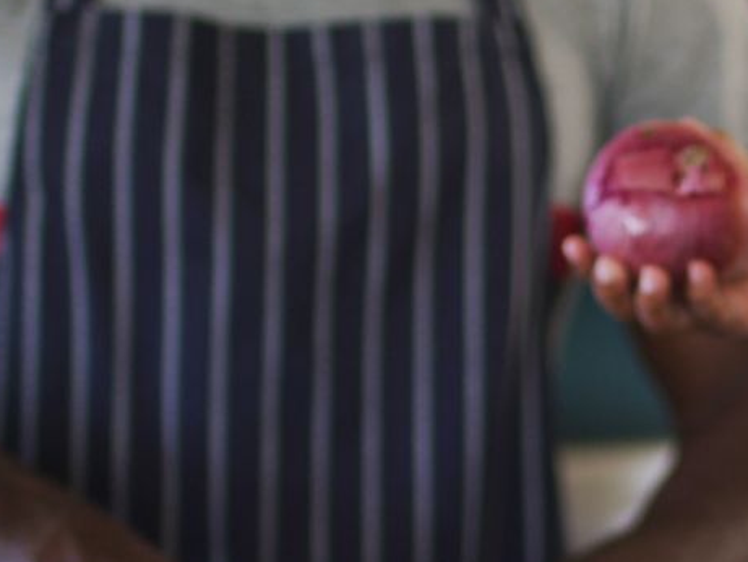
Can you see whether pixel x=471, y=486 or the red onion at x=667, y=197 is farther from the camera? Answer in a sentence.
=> Pixel x=471, y=486, it's more distant.
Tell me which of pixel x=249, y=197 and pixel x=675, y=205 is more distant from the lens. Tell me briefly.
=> Pixel x=249, y=197.
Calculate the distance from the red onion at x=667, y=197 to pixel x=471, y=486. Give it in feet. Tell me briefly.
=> Close to 1.1 ft.
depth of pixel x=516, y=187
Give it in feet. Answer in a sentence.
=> It's about 5.5 ft away.
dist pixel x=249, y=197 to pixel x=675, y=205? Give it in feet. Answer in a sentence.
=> It comes to 1.1 ft.
